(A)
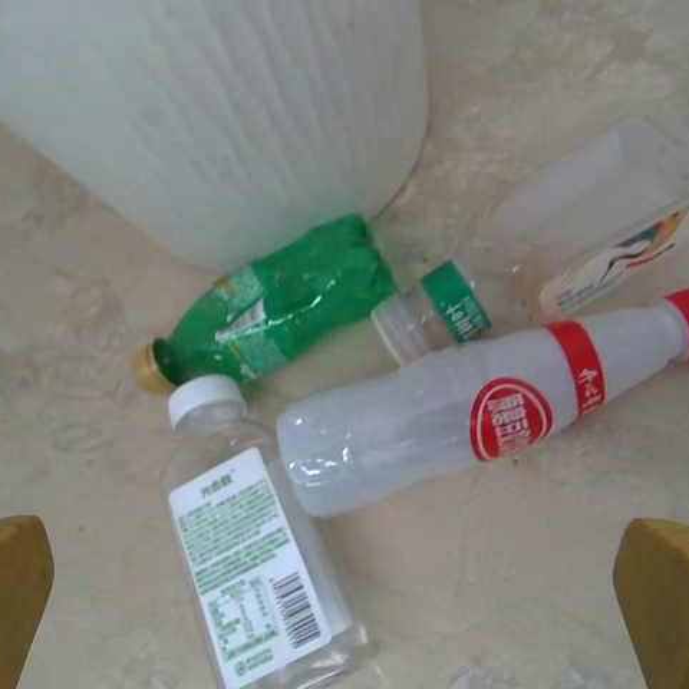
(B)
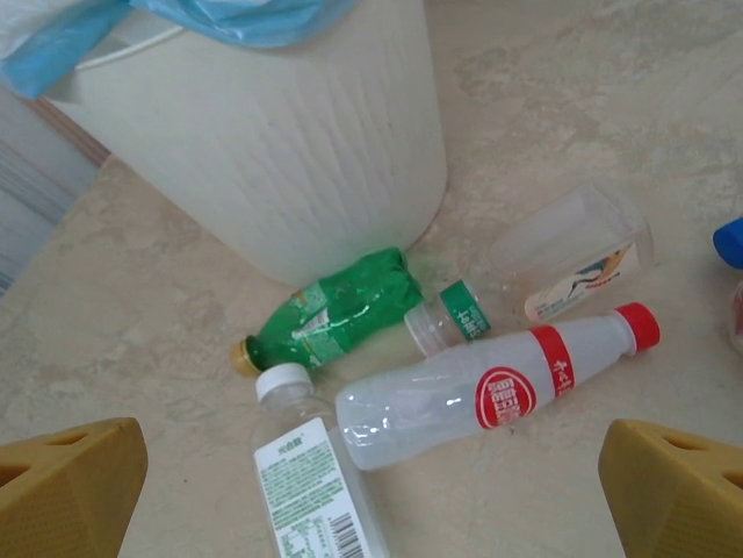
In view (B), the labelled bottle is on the right.
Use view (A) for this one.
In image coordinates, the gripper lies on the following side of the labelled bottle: left.
